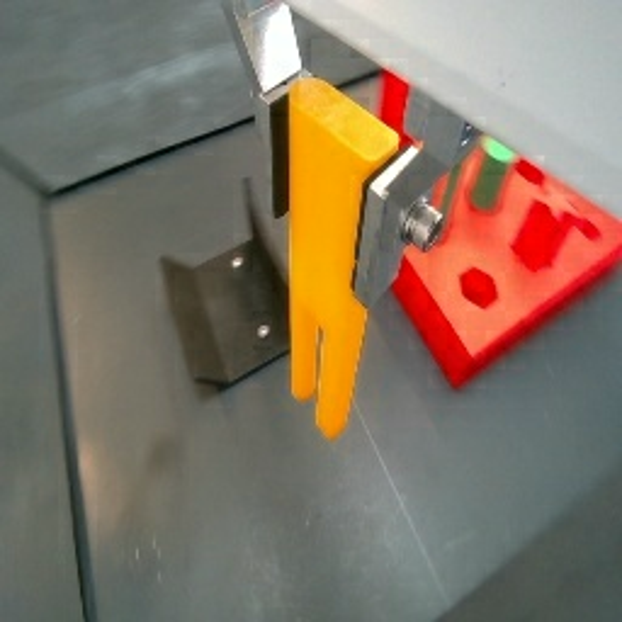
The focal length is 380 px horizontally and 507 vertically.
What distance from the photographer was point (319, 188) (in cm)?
13.2

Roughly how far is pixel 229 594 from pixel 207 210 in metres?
0.323

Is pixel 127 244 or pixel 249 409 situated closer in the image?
pixel 249 409

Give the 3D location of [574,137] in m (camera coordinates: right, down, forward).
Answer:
(0.044, -0.021, 0.061)

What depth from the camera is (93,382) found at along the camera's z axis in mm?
373

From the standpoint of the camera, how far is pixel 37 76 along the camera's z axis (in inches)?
18.52

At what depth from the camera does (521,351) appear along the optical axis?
1.260ft

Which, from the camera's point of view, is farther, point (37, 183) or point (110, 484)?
point (37, 183)

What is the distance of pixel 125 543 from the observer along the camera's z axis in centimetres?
31.0

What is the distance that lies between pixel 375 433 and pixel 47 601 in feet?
0.890

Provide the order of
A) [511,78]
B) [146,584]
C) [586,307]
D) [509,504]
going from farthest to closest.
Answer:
[586,307] > [509,504] > [146,584] > [511,78]

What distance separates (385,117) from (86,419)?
1.206 ft

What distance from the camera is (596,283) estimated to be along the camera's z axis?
409 mm

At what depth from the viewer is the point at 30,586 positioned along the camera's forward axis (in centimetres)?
26.9

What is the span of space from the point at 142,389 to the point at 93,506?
86 millimetres

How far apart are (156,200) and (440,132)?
45.2 centimetres

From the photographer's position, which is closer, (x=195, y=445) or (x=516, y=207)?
(x=195, y=445)

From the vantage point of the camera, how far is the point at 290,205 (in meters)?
0.151

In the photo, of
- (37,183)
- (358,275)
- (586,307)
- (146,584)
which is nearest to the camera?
(358,275)

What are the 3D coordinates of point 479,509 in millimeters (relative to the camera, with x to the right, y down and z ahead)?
(149, 124, 319)

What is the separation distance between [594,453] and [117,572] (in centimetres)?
41.6

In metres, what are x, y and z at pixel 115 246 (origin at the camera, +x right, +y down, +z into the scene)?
(-0.224, -0.060, 0.450)

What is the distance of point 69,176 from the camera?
0.489 meters
